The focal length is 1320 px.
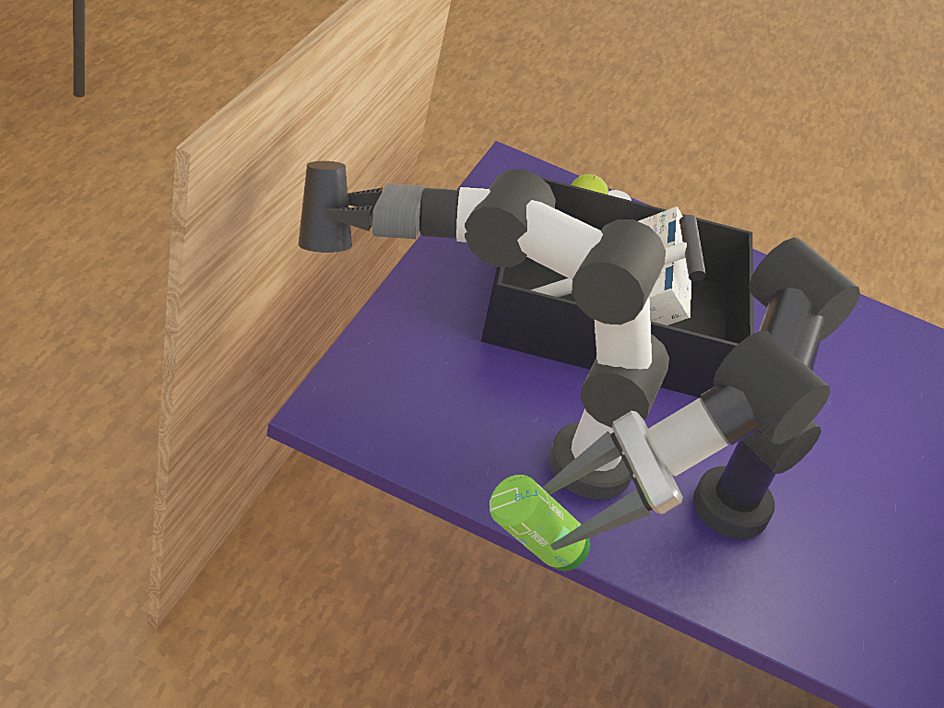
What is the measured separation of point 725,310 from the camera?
2.236m

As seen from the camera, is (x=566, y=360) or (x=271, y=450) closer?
(x=566, y=360)

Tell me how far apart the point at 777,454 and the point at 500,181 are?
1.703 ft

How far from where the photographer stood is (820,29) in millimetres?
4411

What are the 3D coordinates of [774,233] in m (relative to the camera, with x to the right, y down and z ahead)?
(0.803, -0.319, 3.509)

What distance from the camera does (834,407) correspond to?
2121 mm

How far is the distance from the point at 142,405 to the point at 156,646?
56.2cm

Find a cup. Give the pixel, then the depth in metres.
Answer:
(315, 203), 1.773 metres

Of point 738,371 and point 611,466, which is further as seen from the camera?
point 611,466

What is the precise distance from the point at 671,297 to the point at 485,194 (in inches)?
15.57

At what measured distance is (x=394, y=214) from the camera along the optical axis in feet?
5.657

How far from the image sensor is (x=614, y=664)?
7.943ft

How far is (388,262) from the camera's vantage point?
2.708m

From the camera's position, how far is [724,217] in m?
3.516

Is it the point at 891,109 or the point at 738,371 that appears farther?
the point at 891,109

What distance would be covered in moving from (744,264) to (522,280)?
368 mm

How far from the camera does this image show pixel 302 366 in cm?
244.0

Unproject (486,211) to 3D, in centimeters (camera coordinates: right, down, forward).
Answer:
(1.9, -18.7, 173.6)
